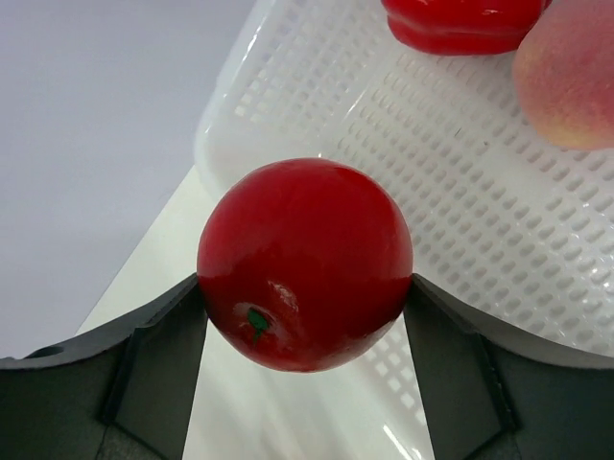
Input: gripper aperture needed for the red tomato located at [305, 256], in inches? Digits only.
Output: 2.8
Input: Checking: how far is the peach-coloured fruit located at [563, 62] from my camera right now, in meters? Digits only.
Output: 0.173
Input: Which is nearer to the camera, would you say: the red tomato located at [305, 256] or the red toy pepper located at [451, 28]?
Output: red tomato
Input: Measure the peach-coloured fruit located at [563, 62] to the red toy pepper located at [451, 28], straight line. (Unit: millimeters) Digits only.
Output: 69
